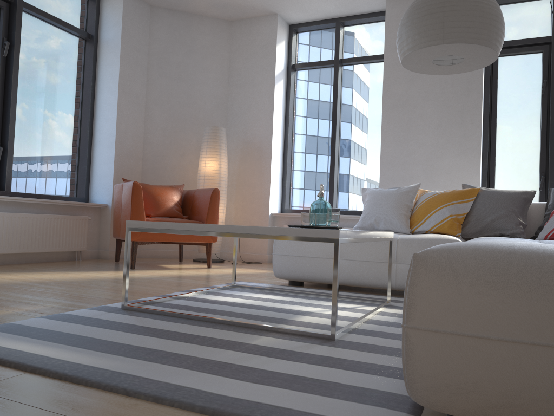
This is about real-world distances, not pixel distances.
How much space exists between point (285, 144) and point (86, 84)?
2.41 metres

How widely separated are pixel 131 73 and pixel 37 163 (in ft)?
4.73

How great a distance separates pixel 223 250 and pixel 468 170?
9.72 ft

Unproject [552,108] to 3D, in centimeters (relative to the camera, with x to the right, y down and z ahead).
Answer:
(276, -100, 482)

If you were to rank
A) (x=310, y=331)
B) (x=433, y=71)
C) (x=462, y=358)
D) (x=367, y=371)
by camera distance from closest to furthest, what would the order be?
(x=462, y=358) → (x=367, y=371) → (x=310, y=331) → (x=433, y=71)

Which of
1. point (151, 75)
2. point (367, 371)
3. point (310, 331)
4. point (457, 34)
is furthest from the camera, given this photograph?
point (151, 75)

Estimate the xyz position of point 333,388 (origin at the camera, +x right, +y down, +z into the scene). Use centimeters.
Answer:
(16, 50, 133)

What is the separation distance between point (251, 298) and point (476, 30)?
193 cm

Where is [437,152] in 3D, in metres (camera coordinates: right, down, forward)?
(1.65, -0.57, 4.93)

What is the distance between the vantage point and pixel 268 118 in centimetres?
577

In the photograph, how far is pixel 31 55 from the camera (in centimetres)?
480

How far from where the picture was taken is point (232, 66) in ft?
19.7

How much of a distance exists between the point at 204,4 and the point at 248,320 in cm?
455

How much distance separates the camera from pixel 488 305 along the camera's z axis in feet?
3.38

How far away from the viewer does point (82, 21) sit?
5382mm

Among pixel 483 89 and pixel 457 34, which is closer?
pixel 457 34

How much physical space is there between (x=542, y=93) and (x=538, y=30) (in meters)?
0.71

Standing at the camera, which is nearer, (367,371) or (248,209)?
(367,371)

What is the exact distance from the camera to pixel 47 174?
16.4 feet

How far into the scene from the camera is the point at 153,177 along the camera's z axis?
5.69 metres

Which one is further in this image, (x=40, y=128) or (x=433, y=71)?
(x=40, y=128)

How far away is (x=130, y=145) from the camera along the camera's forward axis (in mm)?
5465

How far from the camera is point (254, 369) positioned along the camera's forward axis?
4.79 feet
